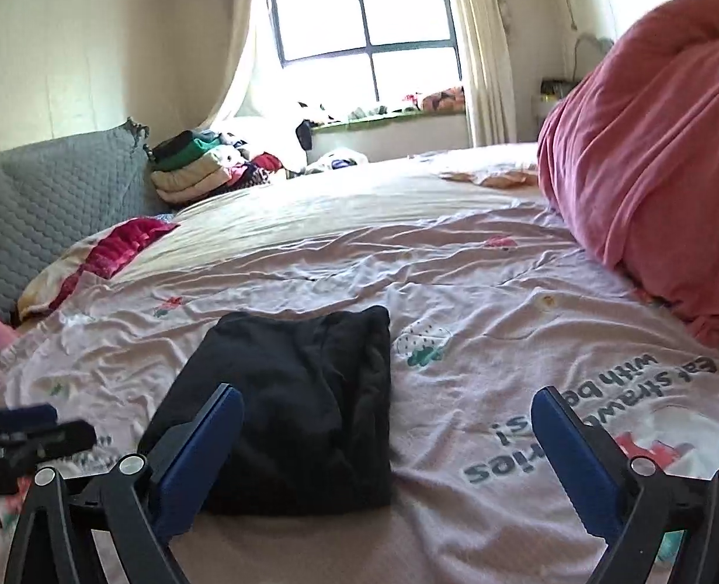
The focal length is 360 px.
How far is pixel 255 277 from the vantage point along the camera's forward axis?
64.2 cm

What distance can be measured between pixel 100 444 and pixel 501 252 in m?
0.615

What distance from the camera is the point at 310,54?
2927mm

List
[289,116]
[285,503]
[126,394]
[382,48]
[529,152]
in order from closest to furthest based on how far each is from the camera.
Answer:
1. [285,503]
2. [126,394]
3. [529,152]
4. [289,116]
5. [382,48]

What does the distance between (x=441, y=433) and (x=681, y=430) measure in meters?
0.203

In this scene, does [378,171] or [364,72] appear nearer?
[378,171]

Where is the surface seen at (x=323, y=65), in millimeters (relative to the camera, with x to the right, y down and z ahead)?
(-392, -2200, 2981)

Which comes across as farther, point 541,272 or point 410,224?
point 410,224

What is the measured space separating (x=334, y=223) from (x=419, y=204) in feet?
0.704

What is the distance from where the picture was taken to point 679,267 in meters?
0.262

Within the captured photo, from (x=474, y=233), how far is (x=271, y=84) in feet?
8.394

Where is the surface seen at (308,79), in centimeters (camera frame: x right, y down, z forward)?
(-52.9, -206.1, 302.9)

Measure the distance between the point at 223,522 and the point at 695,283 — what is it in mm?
480

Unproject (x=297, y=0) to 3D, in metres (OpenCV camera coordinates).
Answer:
(-0.688, -2.868, 2.647)

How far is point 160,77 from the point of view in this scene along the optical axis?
7.081 ft

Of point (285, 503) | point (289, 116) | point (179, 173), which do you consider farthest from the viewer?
point (289, 116)

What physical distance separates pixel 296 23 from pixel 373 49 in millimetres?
831

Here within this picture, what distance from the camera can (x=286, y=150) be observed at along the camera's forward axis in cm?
244.8

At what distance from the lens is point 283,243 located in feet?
2.602

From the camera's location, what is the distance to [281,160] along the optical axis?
7.681ft

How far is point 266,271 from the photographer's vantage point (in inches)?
25.72

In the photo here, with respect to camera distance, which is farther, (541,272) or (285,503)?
(541,272)

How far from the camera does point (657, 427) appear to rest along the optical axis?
19.3cm
